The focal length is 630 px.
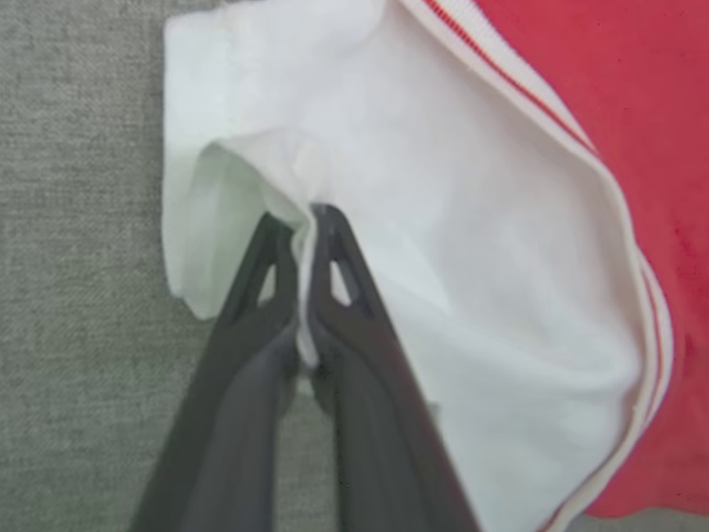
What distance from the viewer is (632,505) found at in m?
0.18

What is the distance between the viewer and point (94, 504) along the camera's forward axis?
5.02 inches

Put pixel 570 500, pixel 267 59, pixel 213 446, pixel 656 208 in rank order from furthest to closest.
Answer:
pixel 656 208 > pixel 570 500 > pixel 267 59 > pixel 213 446

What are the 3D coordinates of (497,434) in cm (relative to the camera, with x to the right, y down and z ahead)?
(2.9, 3.4, 13.7)

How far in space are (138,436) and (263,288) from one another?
5.8 centimetres

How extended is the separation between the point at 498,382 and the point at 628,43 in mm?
102

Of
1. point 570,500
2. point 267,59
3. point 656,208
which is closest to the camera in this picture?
point 267,59

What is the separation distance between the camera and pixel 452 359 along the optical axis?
0.13 meters

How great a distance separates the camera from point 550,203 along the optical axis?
135 millimetres

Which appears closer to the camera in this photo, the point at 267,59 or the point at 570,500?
the point at 267,59

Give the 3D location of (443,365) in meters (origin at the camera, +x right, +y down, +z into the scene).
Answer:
(0.017, 0.019, 0.126)

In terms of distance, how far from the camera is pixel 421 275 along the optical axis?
0.423ft

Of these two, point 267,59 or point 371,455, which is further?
point 267,59

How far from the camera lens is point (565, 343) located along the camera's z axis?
0.13m

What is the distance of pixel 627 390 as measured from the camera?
5.42 inches

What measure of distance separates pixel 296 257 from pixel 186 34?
0.05 meters

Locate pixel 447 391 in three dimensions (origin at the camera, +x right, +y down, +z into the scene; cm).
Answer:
(1.8, 2.4, 12.9)

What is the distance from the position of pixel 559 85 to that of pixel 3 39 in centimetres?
12.7

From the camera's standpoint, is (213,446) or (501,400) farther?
(501,400)

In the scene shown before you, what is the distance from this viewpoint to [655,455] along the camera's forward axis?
178 mm

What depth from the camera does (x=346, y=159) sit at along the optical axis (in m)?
0.12

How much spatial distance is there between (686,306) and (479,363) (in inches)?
3.15

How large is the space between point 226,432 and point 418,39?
0.09m
